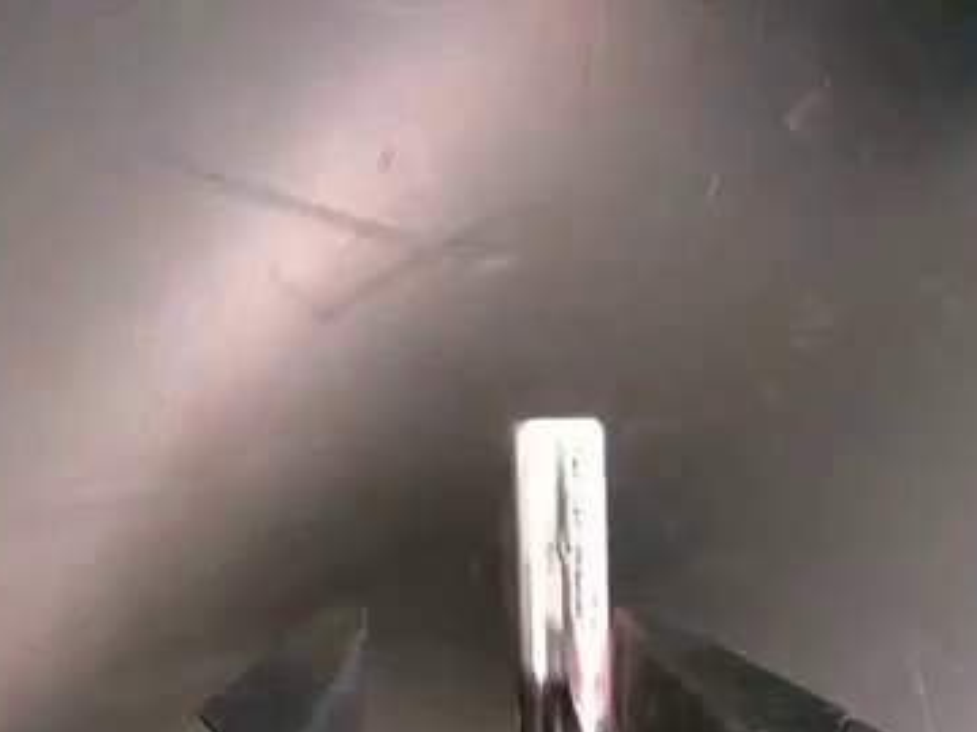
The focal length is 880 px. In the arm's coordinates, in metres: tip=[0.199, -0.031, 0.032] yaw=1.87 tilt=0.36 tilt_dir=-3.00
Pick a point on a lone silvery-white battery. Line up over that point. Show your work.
Lone silvery-white battery: pixel (563, 581)
Spot straight below the gripper: (461, 618)
Error right in the picture ≈ 0.014 m
Error up in the picture ≈ 0.007 m
Picture right, in the arm's axes = (cos(yaw), sin(yaw)) = (cos(1.87), sin(1.87)) = (-0.295, 0.956)
Picture up, in the arm's axes = (-sin(yaw), cos(yaw)) = (-0.956, -0.295)
Move = error right × picture right + error up × picture up = 0.014 × (-0.295, 0.956) + 0.007 × (-0.956, -0.295) = (-0.011, 0.011) m
Goal = tip + move = (0.199, -0.031) + (-0.011, 0.011) = (0.188, -0.020) m
Distance to move = √((-0.011)² + 0.011²) = 0.016 m
Already lined up (within 0.02 m)? 0.016 < 0.02, so yes
